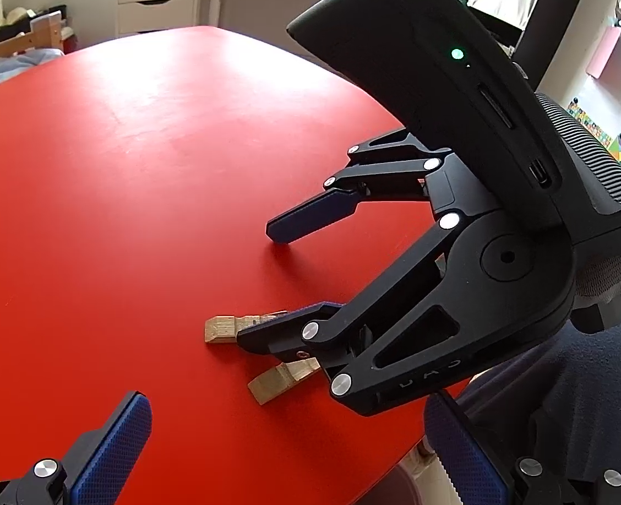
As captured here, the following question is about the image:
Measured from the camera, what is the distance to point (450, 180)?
0.120 meters

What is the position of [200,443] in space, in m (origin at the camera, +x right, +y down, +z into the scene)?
(-0.046, 0.080, 0.122)

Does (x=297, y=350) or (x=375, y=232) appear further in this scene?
(x=375, y=232)

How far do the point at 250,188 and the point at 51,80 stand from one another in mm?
414

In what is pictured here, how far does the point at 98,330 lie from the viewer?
14.4 centimetres

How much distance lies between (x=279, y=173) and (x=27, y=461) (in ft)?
0.808

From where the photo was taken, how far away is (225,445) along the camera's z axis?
0.124m

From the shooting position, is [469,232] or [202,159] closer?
[469,232]

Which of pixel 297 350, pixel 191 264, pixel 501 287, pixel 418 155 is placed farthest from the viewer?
pixel 191 264

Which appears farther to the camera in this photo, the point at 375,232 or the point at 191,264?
the point at 375,232

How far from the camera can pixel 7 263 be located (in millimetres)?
153

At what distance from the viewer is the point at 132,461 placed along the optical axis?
79 mm

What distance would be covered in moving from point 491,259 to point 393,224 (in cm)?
15.9

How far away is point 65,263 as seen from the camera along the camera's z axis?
16.3 cm

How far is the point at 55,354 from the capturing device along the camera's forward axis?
0.420ft

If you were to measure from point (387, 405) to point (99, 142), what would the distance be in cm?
29.6

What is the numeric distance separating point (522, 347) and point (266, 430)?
109 millimetres

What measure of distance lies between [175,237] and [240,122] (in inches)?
6.18

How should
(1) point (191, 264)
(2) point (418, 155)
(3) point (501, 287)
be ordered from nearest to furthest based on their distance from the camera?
(3) point (501, 287), (2) point (418, 155), (1) point (191, 264)

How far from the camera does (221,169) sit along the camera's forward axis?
0.803 ft

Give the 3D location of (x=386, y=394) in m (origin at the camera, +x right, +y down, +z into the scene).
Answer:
(0.023, 0.041, 0.092)

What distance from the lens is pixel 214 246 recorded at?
0.194 meters

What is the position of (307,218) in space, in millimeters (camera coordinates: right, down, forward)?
(-2, -19, 188)
